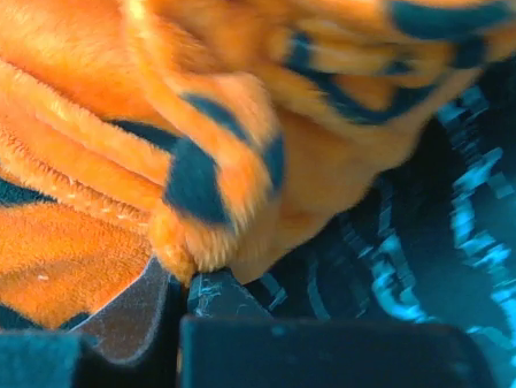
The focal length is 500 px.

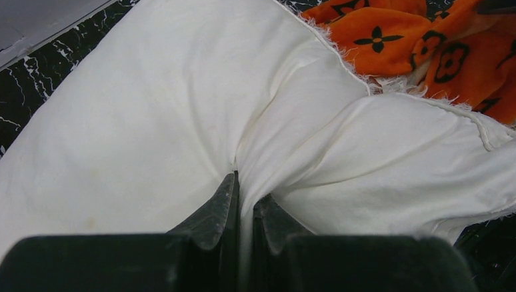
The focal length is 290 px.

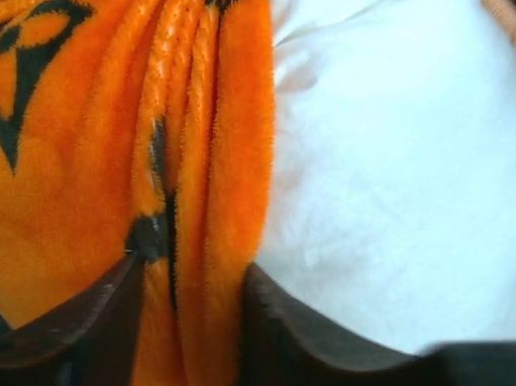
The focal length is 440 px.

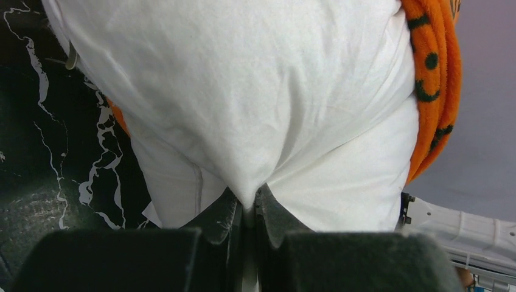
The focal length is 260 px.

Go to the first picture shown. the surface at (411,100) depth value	5.9 inches.
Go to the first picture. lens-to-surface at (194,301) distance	3.8 inches.
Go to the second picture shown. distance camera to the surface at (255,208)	4.0 inches.
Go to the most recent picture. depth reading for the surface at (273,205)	3.9 inches.
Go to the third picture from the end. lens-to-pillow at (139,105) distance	7.8 inches.
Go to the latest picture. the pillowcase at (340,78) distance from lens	5.6 inches.
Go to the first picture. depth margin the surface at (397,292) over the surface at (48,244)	5.0 inches.
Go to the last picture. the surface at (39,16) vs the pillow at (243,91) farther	The surface at (39,16).
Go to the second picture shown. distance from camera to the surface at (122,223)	7.1 inches.
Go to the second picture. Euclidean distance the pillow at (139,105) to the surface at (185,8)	3.4 inches.
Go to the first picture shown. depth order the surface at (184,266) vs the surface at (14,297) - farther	The surface at (14,297).
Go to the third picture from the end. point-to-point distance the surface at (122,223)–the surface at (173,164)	1.9 inches.
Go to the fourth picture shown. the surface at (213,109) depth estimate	4.7 inches.
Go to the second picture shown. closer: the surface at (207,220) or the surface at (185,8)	The surface at (207,220).
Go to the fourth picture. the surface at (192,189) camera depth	5.6 inches.
